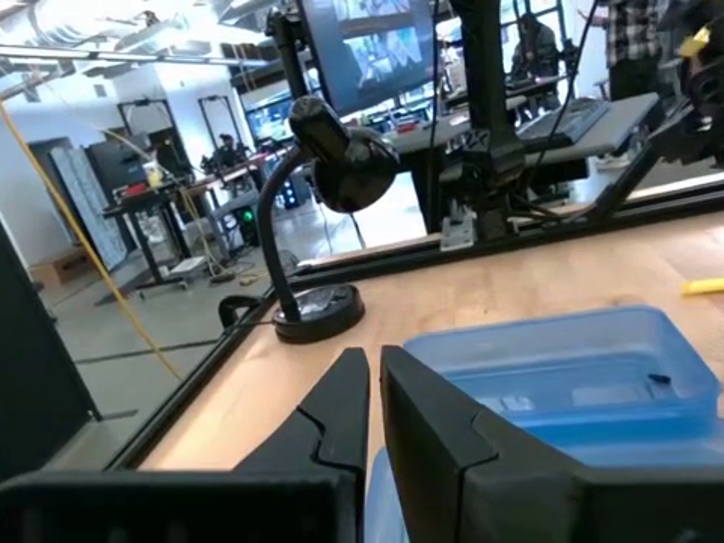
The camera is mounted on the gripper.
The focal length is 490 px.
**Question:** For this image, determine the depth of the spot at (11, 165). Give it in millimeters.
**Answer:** 4467mm

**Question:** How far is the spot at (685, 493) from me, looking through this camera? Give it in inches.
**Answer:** 1.5in

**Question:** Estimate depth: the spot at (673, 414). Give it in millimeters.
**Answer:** 324mm

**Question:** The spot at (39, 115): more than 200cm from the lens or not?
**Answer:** yep

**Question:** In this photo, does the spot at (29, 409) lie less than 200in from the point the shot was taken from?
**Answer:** yep

